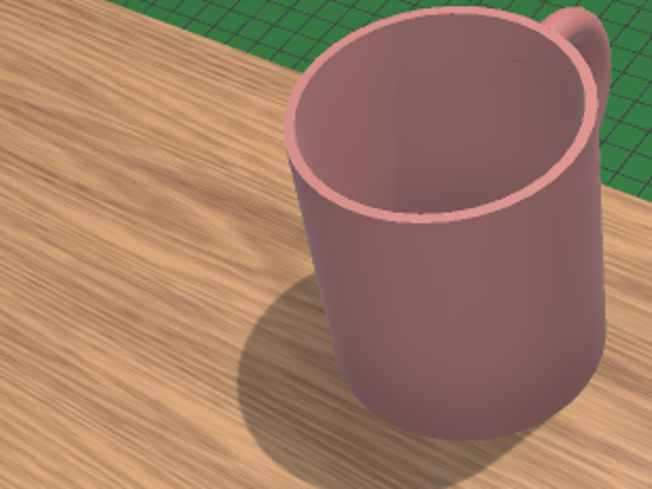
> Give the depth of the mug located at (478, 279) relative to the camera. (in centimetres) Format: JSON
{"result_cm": 41.2}
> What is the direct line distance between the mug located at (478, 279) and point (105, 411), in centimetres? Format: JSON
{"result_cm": 14.0}
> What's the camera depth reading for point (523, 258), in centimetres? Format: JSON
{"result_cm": 41.2}
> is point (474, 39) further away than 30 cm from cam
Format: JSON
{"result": true}
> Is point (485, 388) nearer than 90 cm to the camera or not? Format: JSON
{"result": true}
